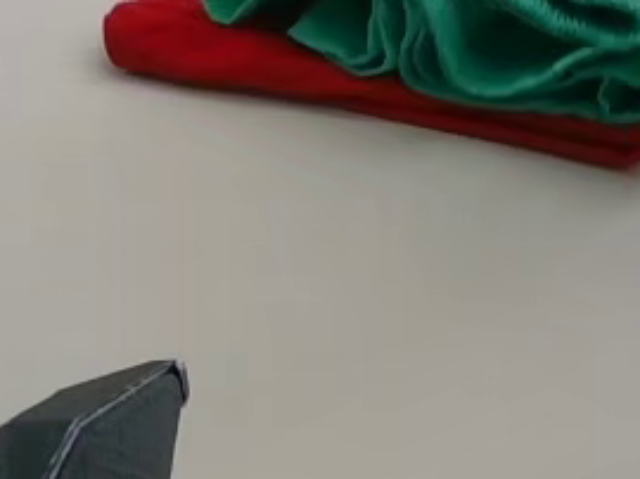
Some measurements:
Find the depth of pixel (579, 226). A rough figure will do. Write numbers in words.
Thirty-three centimetres.
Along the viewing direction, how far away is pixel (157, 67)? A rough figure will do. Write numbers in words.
Thirty-nine centimetres.
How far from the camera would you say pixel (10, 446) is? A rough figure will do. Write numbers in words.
Seven centimetres.
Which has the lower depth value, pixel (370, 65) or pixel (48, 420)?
Pixel (48, 420).
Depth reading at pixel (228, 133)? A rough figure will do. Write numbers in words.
Thirty-six centimetres.
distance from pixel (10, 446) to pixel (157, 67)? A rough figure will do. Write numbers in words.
Thirty-three centimetres.
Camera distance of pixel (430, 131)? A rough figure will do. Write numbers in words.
Thirty-eight centimetres.
